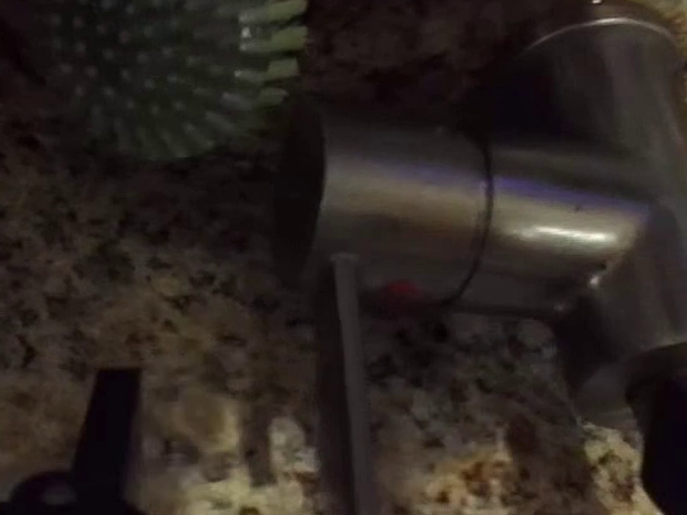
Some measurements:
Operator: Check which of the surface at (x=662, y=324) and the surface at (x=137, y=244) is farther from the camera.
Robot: the surface at (x=137, y=244)
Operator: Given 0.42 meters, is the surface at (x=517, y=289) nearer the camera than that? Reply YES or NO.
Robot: YES
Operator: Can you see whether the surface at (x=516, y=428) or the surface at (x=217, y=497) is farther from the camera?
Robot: the surface at (x=516, y=428)
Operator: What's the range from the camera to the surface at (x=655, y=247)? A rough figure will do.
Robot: 0.23 meters
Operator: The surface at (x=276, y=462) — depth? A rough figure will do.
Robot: 0.24 meters
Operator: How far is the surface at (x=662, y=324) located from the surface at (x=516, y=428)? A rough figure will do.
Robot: 0.07 meters
